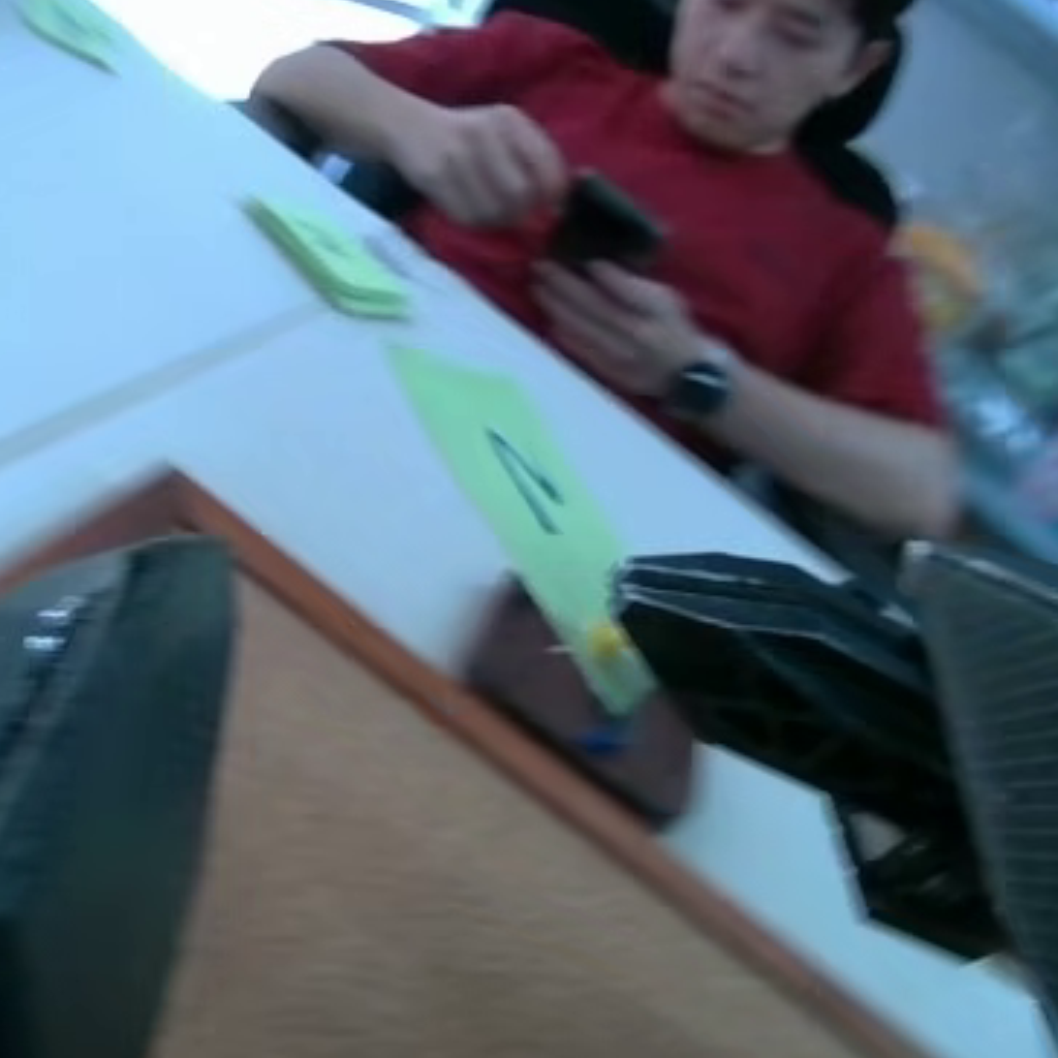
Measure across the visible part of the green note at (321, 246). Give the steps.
Physical span ≈ 8.2 cm
Opposite edges: (282, 207), (393, 318)
Span in pixels = √((393 - 282)² + (318 - 207)²) = 157 px
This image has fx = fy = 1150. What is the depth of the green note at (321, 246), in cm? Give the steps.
Distance from the camera = focal length · physical span / span in pixels = 1150 · 8.2 / 157 = 60.1 cm
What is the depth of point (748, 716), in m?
0.193
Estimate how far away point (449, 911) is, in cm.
27.0
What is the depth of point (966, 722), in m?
0.094
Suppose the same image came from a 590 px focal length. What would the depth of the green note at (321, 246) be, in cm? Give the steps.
Distance from the camera = focal length · physical span / span in pixels = 590 · 8.2 / 157 = 30.8 cm
